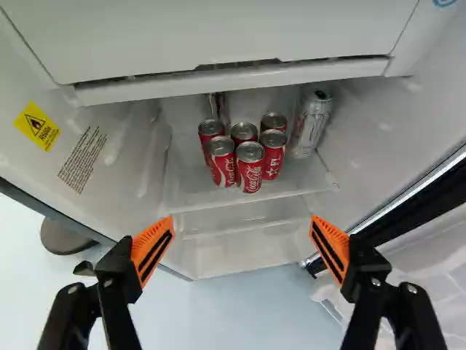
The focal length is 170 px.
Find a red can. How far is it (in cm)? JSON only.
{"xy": [250, 152], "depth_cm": 31.4}
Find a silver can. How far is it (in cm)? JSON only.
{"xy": [314, 111], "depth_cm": 33.1}
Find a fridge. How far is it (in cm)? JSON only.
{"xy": [105, 83], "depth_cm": 16.8}
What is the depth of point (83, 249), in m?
0.625
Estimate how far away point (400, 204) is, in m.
0.267
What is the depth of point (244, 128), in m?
0.354
